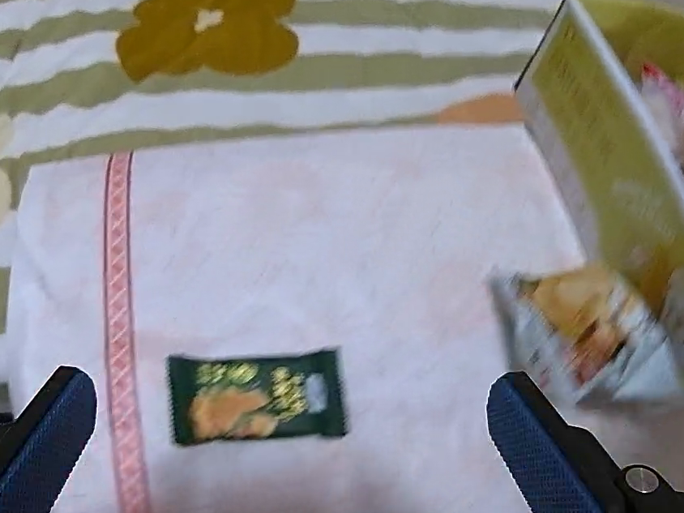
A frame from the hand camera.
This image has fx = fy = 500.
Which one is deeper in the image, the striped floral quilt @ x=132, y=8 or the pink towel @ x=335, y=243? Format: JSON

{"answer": "striped floral quilt"}

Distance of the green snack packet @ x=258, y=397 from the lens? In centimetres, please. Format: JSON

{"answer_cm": 27.0}

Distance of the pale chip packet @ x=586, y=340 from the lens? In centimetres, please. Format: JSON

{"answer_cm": 24.0}

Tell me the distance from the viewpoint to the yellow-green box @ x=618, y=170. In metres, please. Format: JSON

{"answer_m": 0.292}

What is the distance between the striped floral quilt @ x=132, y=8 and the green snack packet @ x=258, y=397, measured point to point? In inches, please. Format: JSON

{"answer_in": 25.3}

